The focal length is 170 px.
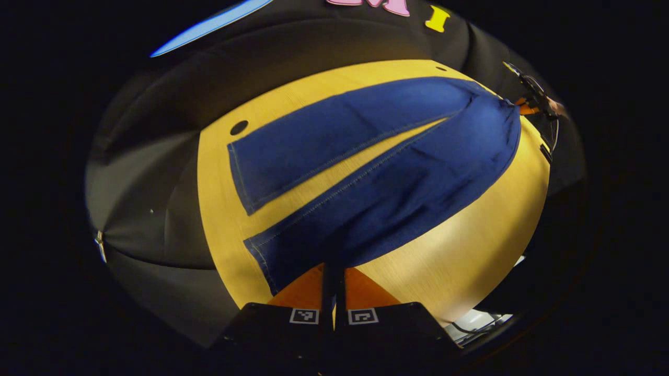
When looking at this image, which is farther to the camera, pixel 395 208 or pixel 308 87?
pixel 308 87

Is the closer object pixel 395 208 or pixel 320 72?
pixel 395 208

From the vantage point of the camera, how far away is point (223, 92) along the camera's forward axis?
0.997 ft

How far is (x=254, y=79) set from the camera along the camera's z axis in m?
0.328

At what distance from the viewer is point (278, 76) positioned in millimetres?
363

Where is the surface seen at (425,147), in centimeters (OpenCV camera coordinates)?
(16.0, -8.7, 25.2)

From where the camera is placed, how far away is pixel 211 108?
1.083ft

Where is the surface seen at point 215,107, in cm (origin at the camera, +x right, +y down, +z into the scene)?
(-34.4, -27.6, 33.9)

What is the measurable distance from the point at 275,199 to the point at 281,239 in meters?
0.071

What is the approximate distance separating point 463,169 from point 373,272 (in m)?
0.238

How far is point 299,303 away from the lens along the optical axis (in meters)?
0.074

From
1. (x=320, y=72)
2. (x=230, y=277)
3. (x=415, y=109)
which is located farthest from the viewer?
(x=320, y=72)

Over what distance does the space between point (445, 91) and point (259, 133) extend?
0.499m

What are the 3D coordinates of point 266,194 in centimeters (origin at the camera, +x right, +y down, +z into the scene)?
(-10.9, 0.6, 25.5)

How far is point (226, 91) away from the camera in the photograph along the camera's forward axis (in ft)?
1.007

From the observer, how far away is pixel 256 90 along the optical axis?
374 mm

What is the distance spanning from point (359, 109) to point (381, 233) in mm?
270

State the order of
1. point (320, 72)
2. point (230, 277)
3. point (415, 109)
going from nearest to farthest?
point (230, 277)
point (415, 109)
point (320, 72)

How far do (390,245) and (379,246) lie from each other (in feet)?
0.049

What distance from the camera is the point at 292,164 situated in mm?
270

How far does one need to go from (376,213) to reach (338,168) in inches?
3.79

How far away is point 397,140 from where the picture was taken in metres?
0.265
